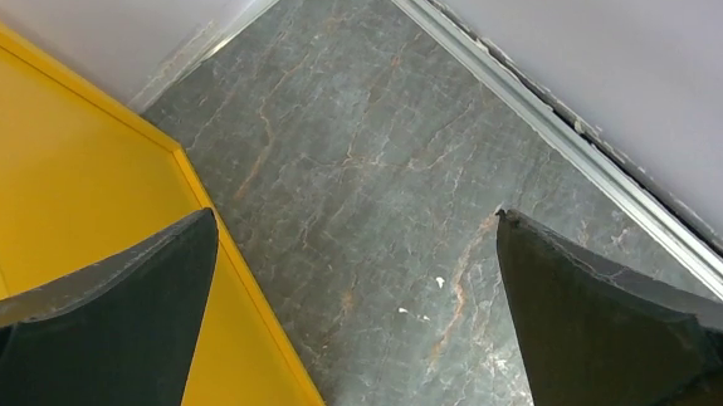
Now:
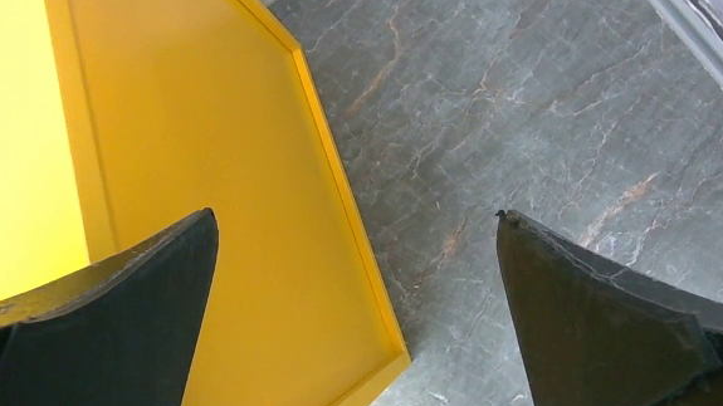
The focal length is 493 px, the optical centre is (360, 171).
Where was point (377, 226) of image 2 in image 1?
[280, 299]
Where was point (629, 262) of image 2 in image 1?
[496, 282]
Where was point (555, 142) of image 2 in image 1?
[418, 194]
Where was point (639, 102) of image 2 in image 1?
[476, 149]
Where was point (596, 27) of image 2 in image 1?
[431, 93]
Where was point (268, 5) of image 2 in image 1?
[141, 112]
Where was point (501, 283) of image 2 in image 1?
[397, 325]
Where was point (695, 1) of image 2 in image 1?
[503, 62]
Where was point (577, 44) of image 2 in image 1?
[420, 109]
